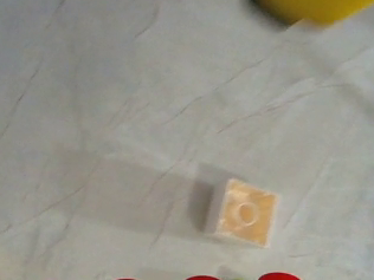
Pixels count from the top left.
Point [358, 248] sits 30.0 centimetres from the camera.
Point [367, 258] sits 30.1 centimetres from the camera.
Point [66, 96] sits 25.6 centimetres from the camera.
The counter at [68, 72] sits 25.9 centimetres from the camera.
